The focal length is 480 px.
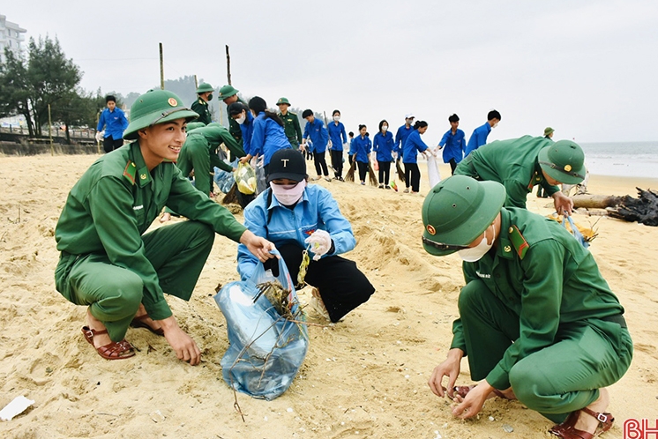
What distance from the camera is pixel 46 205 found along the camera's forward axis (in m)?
6.23

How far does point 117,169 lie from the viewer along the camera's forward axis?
7.65ft

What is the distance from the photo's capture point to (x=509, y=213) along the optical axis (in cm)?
195

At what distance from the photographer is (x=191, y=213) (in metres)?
2.79

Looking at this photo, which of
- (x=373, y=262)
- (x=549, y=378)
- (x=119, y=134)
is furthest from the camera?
(x=119, y=134)

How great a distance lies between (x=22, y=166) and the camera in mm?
8907

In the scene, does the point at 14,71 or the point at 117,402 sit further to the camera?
the point at 14,71

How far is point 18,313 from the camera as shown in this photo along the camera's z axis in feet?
10.1

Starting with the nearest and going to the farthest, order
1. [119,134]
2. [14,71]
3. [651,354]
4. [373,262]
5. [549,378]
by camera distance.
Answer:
[549,378] → [651,354] → [373,262] → [119,134] → [14,71]

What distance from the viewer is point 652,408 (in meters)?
2.36

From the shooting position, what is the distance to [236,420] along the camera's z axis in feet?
6.78

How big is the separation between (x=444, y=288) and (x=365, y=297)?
1237 millimetres

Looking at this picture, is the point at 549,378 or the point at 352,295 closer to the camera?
the point at 549,378

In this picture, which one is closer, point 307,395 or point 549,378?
point 549,378

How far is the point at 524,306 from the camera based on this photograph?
1.91 meters

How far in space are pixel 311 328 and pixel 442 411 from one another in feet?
3.98

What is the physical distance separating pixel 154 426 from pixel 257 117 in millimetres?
4721

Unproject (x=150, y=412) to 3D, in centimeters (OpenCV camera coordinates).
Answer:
(-76, 82, 204)

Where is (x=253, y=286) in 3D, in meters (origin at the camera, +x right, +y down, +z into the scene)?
(-0.40, 0.35, 2.52)

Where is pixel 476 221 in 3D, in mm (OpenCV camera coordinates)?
(556, 8, 1783)

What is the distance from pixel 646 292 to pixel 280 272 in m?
3.72

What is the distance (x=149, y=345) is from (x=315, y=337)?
1.02 metres

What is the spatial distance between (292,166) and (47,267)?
2456 millimetres
